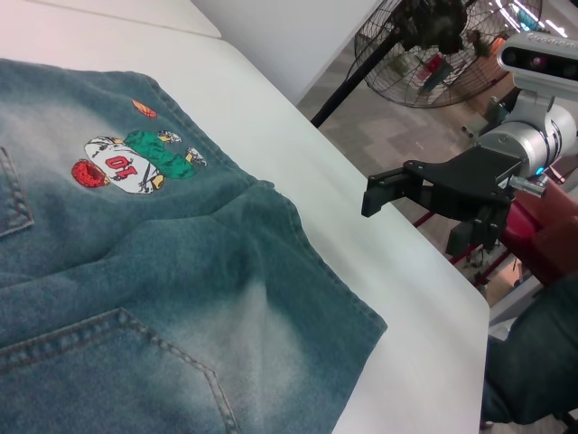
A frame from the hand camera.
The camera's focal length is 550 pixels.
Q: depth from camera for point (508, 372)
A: 33.2 inches
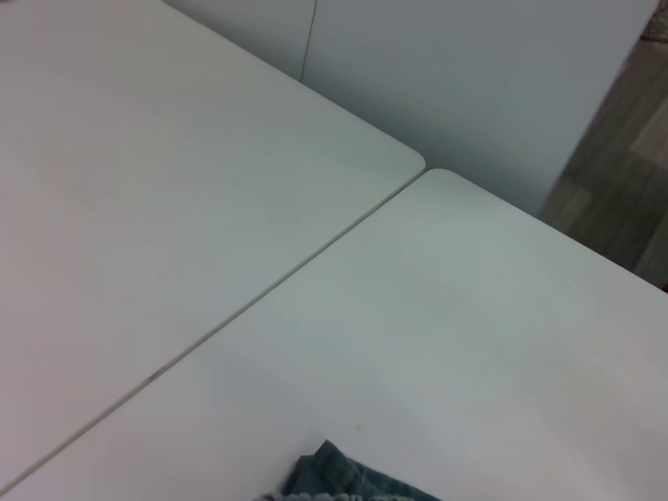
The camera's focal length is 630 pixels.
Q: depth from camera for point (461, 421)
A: 21.1 inches
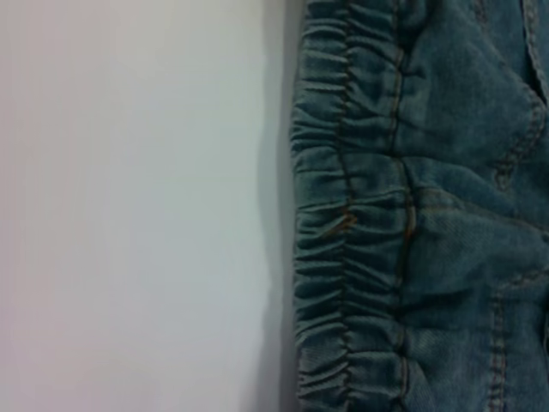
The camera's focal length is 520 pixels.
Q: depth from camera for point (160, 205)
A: 6.9 inches
